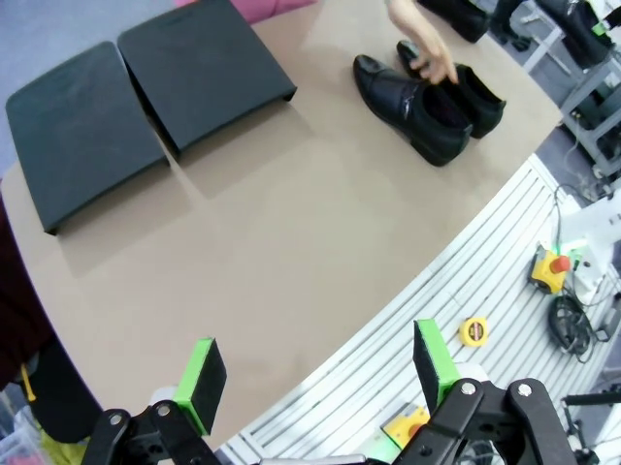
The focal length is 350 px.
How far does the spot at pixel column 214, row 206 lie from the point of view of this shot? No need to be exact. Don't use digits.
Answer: Five hundred sixteen millimetres.
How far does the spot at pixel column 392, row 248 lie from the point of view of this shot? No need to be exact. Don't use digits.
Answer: Five hundred forty-five millimetres.
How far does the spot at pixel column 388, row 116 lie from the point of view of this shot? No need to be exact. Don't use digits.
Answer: Six hundred two millimetres.
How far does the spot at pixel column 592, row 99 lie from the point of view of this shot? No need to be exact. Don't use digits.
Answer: Two thousand nine millimetres.
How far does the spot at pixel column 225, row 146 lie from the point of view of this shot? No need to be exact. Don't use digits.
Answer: Five hundred fifty millimetres.
